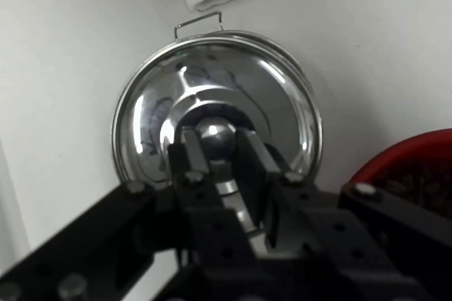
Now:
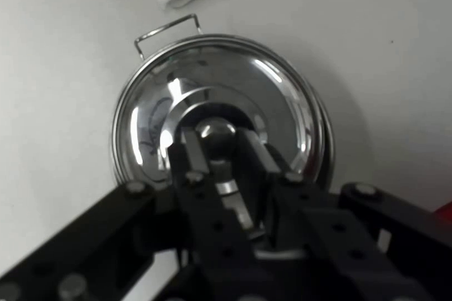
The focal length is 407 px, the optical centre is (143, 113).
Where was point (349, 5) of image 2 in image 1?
[329, 17]
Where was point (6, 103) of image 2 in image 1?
[61, 76]
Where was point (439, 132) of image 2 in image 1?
[392, 113]
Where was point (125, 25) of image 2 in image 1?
[160, 21]
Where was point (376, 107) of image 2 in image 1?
[347, 93]
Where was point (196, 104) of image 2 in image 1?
moved
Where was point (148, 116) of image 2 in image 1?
moved
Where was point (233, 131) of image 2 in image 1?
moved
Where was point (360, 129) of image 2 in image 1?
[335, 108]
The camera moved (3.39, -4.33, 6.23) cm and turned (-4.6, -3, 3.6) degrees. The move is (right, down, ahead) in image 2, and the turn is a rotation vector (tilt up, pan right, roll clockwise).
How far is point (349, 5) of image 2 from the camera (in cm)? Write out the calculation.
In image 1: (329, 17)
Lens distortion: small
With the camera's turn undone = (329, 17) rotated by (4.6, 3, -3.6) degrees = (352, -34)
Disparity in y = -34 - 5 = -39 px
Pixels from centre = -34 - 113 = -147 px
Depth = (focal length · move down - pixels from centre · move ahead) / disparity = (407 · (-4.33) - (-147) · 6.23) / (-39) = (-1762.31 - (-915.81)) / (-39) = -846.5 / (-39) = 21.7 cm
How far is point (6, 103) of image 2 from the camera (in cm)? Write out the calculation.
In image 1: (61, 76)
Lens distortion: small
With the camera's turn undone = (61, 76) rotated by (4.6, 3, -3.6) degrees = (79, 48)
Disparity in x = 79 - 6 = 73 px
Pixels from centre = 79 - 143 = -64 px
Depth = (focal length · move right - pixels from centre · move ahead) / disparity = (407 · 3.39 - (-64) · 6.23) / 73 = (1379.73 - (-398.72)) / 73 = 1778.45 / 73 = 24.4 cm
